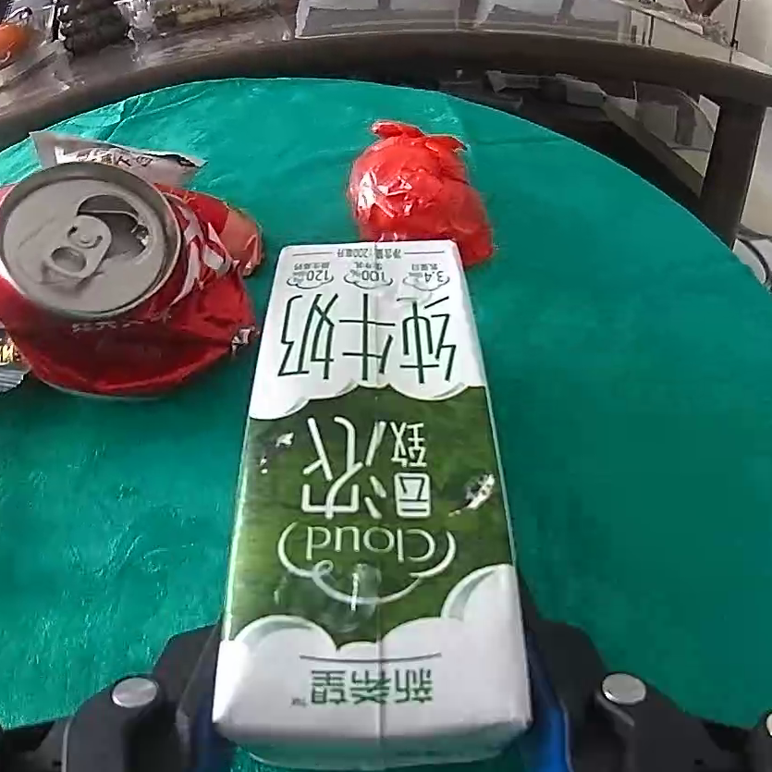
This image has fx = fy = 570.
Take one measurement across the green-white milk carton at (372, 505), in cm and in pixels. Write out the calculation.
Real size ≈ 4.5 cm
Edge pixels: (237, 509), (505, 502)
Size in the image = √((505 - 237)² + (509 - 502)²) = 268 px
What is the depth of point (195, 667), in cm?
8.3
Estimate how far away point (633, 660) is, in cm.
11.0
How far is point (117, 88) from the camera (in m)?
0.394
